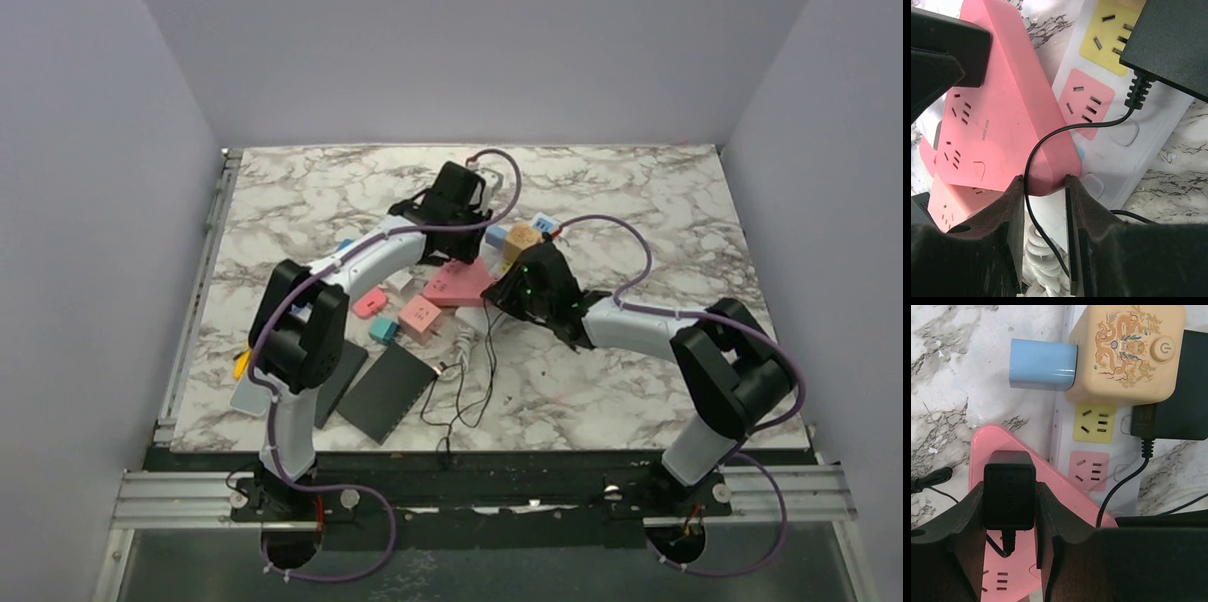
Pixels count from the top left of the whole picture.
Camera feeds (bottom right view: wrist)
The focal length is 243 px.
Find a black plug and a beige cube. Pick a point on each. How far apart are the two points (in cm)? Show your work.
Black plug: at (1009, 490), depth ≈ 12.6 cm
Beige cube: at (1126, 351), depth ≈ 13.6 cm
Gap in the image plane ≈ 10.1 cm
Depth gap = 13.6 − 12.6 = 1.0 cm
Distance = √(gap in the image plane² + depth gap²) = √(10.1² + 1.0²) = 10.1 cm
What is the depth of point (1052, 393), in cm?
22.4
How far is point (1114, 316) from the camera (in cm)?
13.3
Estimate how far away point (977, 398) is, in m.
0.22
